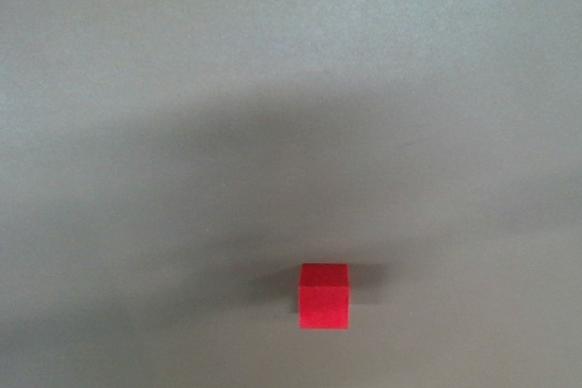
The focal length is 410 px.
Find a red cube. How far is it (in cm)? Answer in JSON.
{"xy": [324, 283], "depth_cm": 28.7}
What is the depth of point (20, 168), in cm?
28.0
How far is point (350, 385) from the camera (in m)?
0.362
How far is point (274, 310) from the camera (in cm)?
32.9
